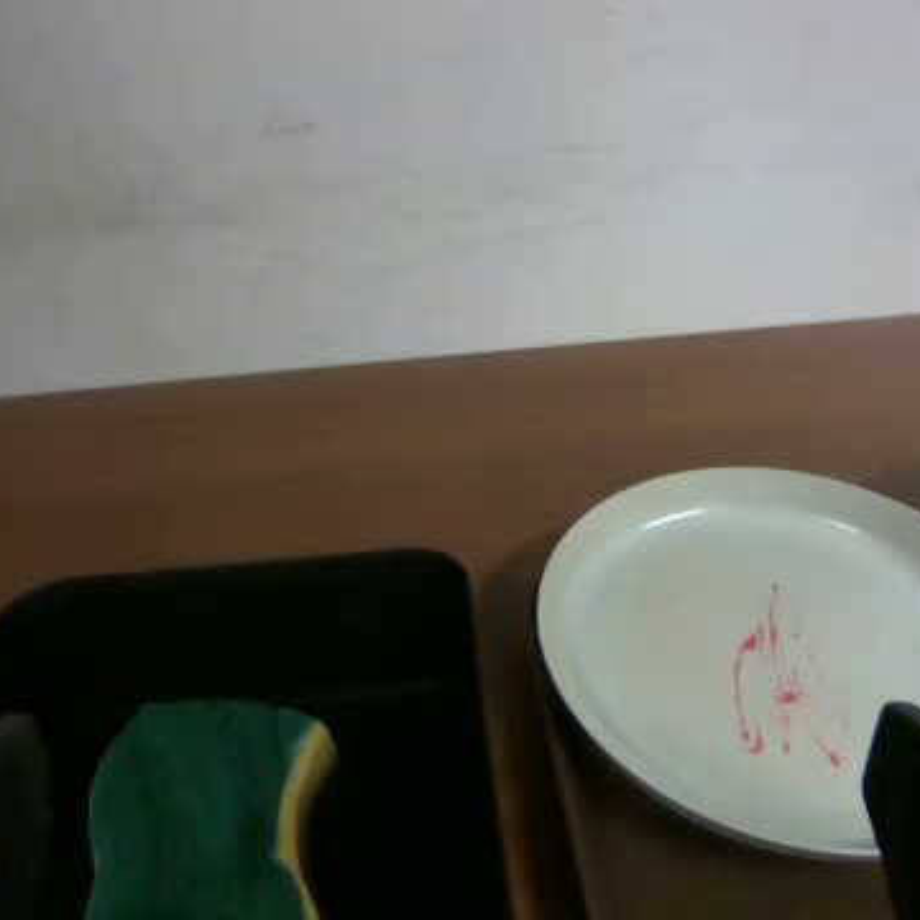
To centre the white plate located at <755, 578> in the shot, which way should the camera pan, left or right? right
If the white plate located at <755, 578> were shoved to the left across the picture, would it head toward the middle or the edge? the middle
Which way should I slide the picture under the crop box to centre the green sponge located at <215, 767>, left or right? right
